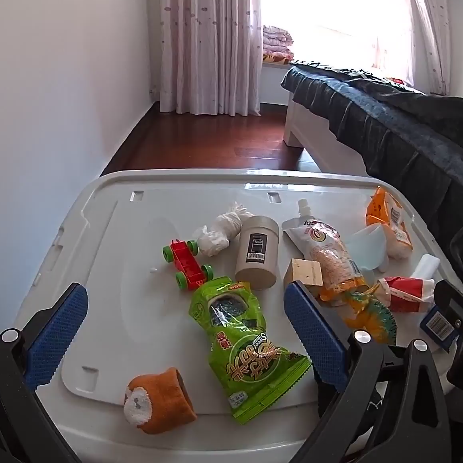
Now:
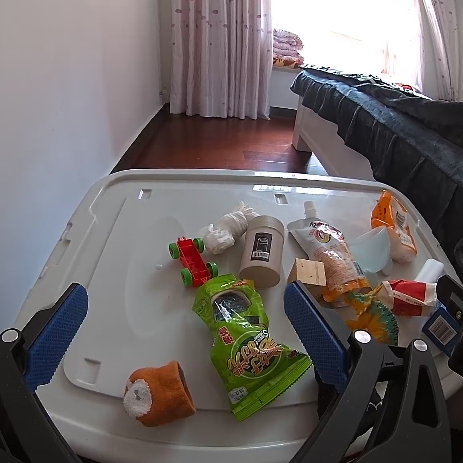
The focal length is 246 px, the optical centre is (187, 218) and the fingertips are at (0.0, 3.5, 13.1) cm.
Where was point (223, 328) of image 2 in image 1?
[220, 333]
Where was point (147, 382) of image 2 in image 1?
[146, 390]
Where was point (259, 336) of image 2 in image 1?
[257, 340]
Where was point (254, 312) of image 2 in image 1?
[251, 315]
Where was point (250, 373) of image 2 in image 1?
[249, 378]
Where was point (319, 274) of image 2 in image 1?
[316, 274]
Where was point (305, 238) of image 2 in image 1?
[300, 237]
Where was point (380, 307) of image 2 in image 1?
[378, 305]
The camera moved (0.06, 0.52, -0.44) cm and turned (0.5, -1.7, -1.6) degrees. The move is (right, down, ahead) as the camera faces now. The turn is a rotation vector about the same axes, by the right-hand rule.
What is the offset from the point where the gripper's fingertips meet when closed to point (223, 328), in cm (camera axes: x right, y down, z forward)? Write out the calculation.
In image 1: (220, 333)
Lens distortion: too large to triangulate
Depth by eye ≈ 18.0 cm
Right of the camera ≈ 2.8 cm
Down from the camera ≈ 8.7 cm
Offset = (right, down, depth) − fingertips = (2.8, 8.7, 18.0) − (0.0, 3.5, 13.1) = (2.8, 5.2, 4.9) cm
Between the fingers? no
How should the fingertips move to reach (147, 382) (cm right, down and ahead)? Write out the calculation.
In image 1: (146, 390)
Lens distortion: too large to triangulate
Depth by eye ≈ 14.5 cm
Right of the camera ≈ -2.9 cm
Down from the camera ≈ 11.8 cm
Offset = (right, down, depth) − fingertips = (-2.9, 11.8, 14.5) − (0.0, 3.5, 13.1) = (-2.9, 8.3, 1.4) cm
Between the fingers? no
